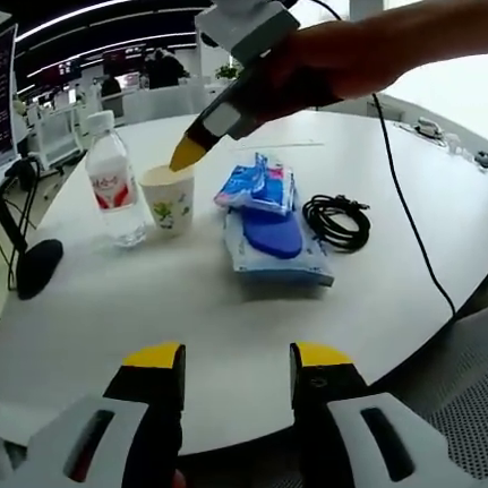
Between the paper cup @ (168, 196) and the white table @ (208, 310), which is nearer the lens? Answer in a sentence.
That would be the white table.
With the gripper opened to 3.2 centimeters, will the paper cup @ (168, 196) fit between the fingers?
No
